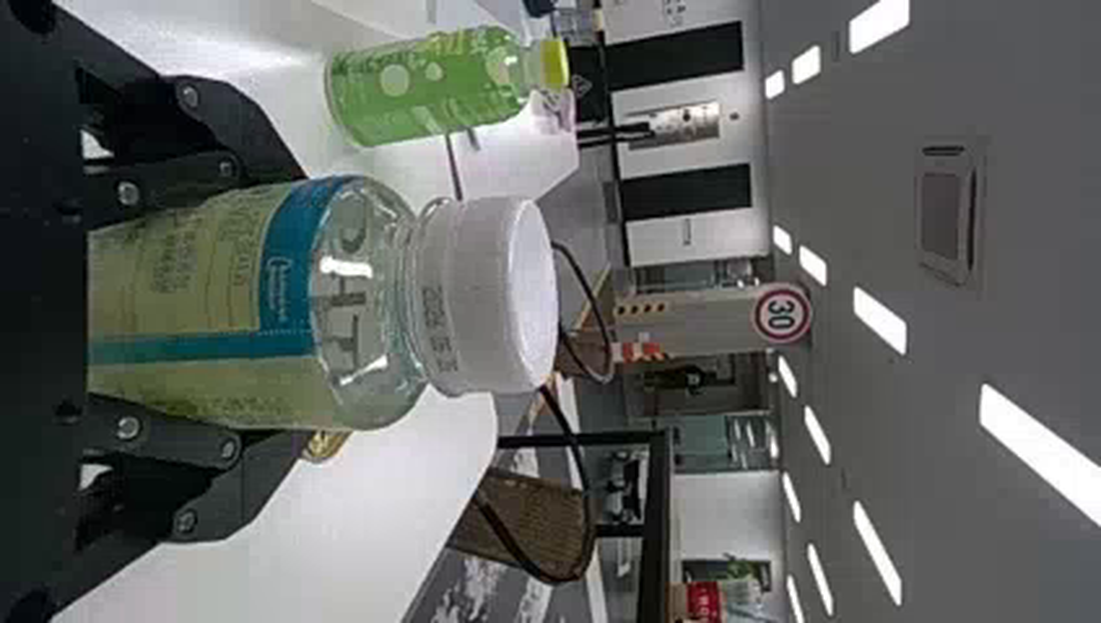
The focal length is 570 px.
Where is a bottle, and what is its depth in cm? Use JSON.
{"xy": [445, 84], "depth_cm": 34.7}
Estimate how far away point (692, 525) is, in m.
9.607
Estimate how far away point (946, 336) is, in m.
3.605
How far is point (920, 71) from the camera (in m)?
3.561
